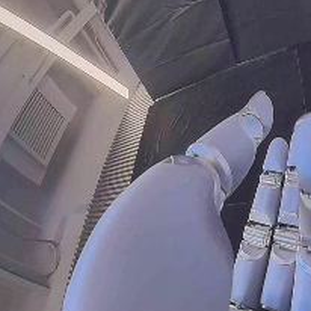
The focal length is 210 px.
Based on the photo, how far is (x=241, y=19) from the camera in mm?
1028

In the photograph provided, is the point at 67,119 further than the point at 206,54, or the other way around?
the point at 67,119

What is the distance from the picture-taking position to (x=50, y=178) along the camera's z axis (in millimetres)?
1675

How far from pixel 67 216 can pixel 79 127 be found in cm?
71.2

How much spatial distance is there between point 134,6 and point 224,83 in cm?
65.0

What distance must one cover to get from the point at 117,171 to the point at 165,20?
80.7 centimetres

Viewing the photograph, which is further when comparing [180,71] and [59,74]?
[59,74]

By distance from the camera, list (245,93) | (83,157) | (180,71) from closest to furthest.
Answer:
(245,93) → (180,71) → (83,157)

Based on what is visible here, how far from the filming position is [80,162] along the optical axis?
1811 millimetres

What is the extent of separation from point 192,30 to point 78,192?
1.277 m

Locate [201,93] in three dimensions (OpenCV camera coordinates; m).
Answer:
(0.275, -0.319, 1.255)

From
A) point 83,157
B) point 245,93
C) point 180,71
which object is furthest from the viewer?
point 83,157

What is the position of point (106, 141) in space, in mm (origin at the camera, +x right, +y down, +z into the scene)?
(-457, -109, 1934)

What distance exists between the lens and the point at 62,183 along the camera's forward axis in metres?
1.688

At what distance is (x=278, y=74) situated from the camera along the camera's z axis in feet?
3.034

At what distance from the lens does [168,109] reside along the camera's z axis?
1387 millimetres

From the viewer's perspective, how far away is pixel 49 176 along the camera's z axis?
1.679 m

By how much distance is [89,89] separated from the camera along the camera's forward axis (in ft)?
7.200

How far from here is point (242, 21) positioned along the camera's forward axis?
103.5 centimetres

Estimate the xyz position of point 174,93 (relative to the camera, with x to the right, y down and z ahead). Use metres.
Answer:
(0.124, -0.360, 1.469)

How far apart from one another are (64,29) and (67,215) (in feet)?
4.301

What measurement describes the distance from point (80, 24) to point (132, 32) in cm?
99.5

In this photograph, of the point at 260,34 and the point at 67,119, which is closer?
the point at 260,34
